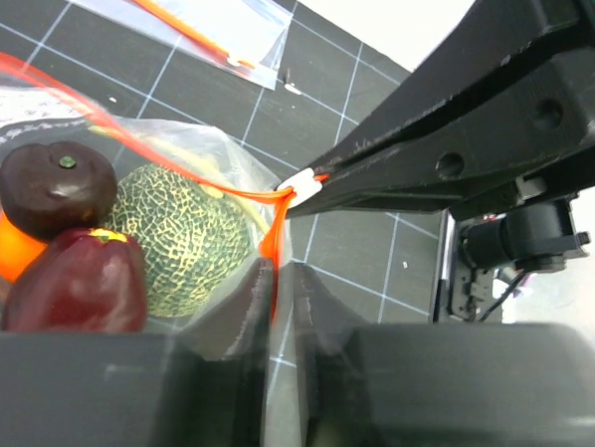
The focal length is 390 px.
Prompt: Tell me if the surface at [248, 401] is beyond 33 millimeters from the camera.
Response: Yes

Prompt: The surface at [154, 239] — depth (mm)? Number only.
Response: 244

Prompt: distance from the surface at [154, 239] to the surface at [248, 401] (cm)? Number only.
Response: 19.4

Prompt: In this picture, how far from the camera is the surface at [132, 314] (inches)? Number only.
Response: 7.8

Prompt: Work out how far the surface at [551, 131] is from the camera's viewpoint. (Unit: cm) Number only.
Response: 10.2

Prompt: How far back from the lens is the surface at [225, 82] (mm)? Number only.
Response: 447

